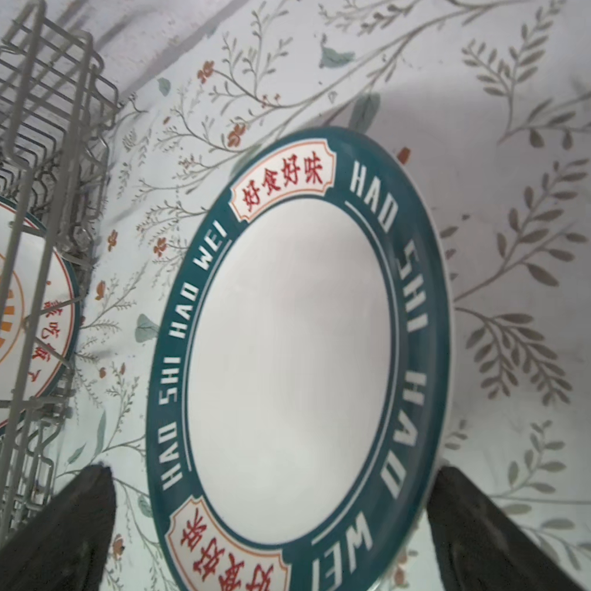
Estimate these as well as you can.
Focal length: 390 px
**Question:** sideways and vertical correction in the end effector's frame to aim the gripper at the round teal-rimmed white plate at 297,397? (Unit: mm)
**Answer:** right by 12 and down by 35

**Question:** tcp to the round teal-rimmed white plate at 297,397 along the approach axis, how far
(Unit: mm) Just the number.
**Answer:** 64

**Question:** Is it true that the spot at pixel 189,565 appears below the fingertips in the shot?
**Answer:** yes

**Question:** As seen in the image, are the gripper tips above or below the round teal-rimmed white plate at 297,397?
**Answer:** below

